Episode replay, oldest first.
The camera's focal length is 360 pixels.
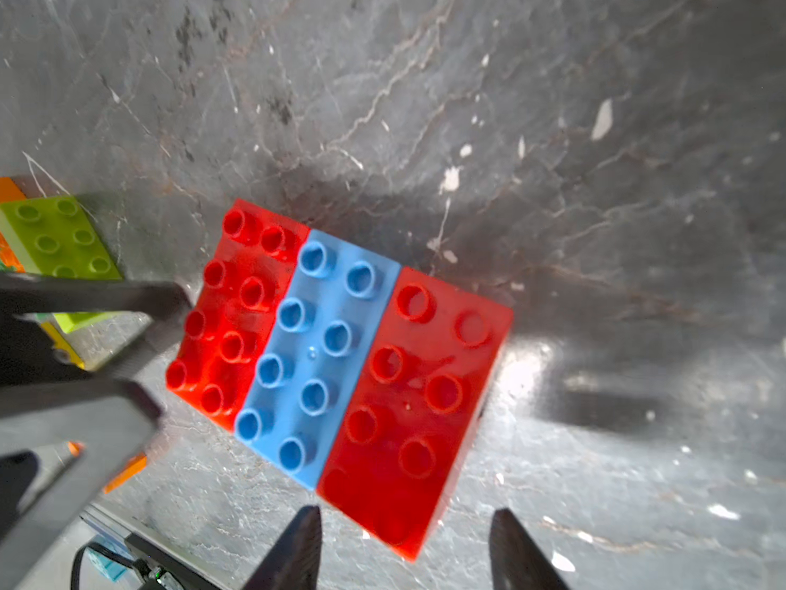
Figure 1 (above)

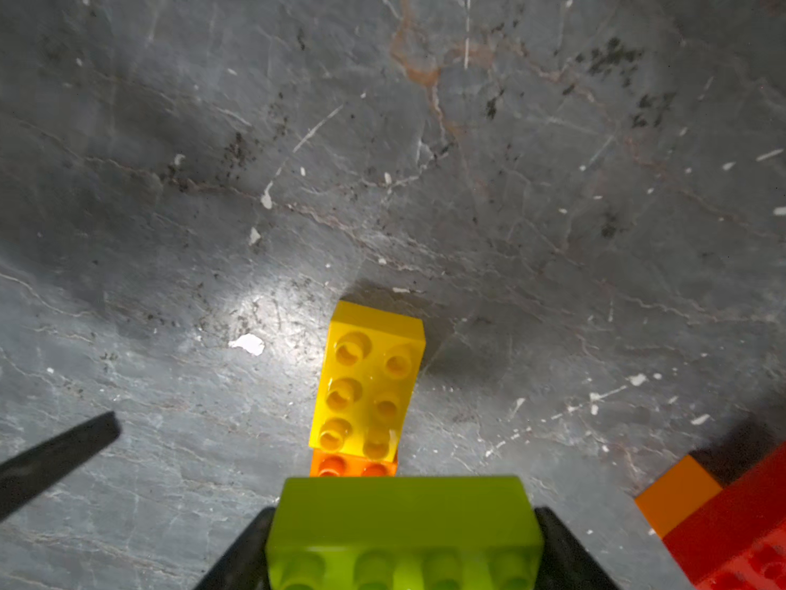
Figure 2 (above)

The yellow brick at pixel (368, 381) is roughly 0.031 m across.
